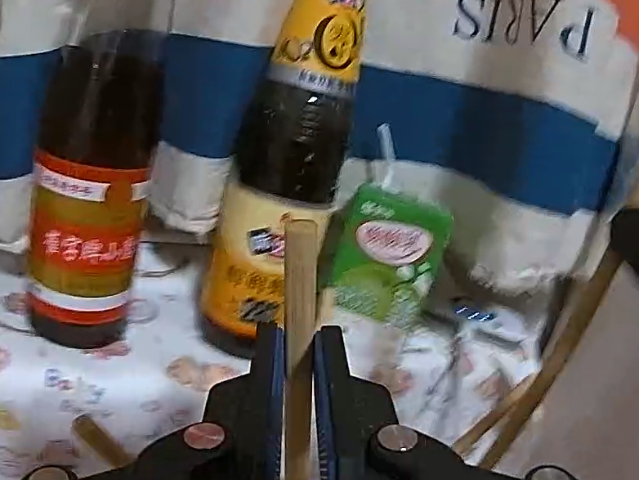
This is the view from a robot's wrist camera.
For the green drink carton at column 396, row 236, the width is 6.5 centimeters.
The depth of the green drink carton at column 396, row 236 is 30.9 centimeters.
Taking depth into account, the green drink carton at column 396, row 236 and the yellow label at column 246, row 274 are 10.0 centimeters apart.
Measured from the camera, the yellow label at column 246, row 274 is 27.0 centimeters away.
